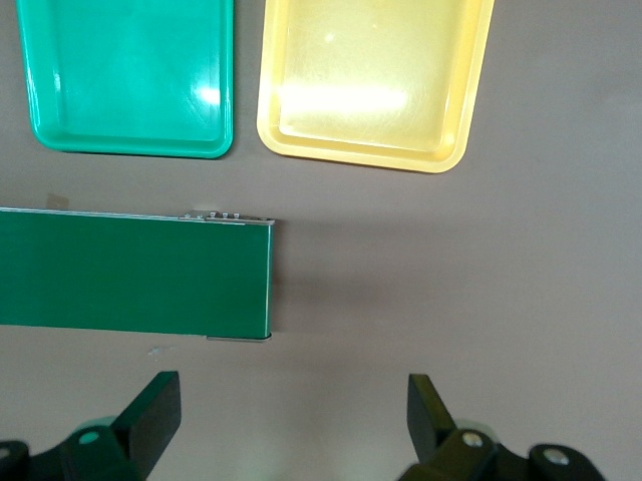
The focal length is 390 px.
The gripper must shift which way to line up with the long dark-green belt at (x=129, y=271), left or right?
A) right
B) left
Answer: B) left
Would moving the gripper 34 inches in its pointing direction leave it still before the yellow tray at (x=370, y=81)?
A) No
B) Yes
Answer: A) No
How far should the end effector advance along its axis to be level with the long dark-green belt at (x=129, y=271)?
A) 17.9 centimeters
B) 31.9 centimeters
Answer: B) 31.9 centimeters
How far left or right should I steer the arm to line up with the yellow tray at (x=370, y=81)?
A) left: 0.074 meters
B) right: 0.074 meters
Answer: B) right: 0.074 meters
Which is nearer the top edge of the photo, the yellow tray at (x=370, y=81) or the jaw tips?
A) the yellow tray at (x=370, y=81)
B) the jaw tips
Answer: A) the yellow tray at (x=370, y=81)
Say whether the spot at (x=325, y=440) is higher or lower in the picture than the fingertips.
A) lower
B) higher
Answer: A) lower
